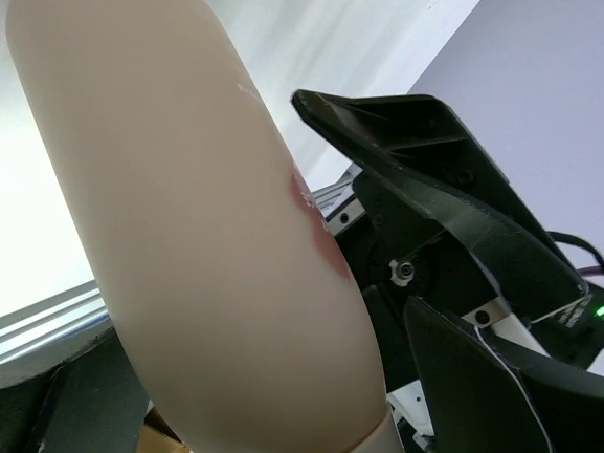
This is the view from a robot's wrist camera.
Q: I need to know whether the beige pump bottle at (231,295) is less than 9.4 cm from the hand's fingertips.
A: yep
